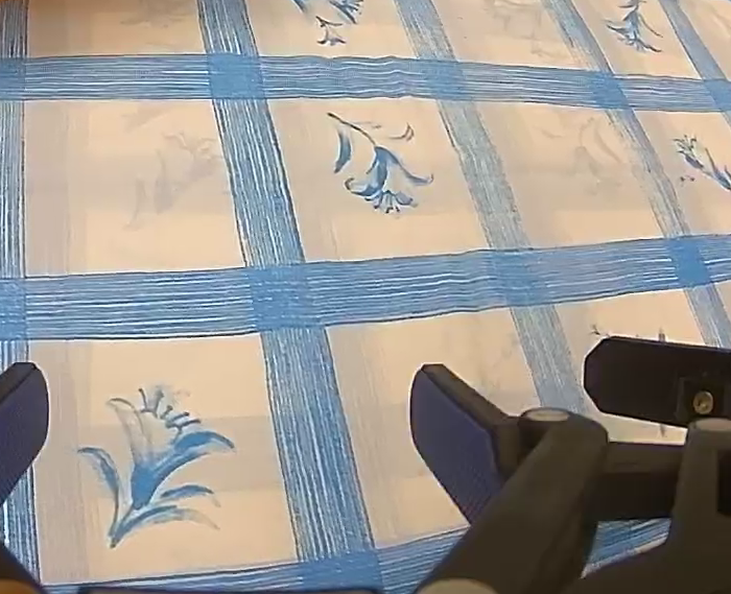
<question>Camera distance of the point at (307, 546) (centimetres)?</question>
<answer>26.4 cm</answer>
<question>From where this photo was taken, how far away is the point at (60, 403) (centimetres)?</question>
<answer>25.9 cm</answer>
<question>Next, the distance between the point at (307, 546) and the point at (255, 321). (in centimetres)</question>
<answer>8.9 cm</answer>
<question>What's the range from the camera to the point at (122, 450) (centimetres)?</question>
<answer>25.9 cm</answer>
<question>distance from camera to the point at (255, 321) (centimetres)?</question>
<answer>29.9 cm</answer>
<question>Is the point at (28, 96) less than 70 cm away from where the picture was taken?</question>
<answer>Yes</answer>
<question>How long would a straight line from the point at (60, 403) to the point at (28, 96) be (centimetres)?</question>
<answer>14.4 cm</answer>
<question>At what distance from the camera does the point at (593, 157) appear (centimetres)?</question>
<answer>40.5 cm</answer>
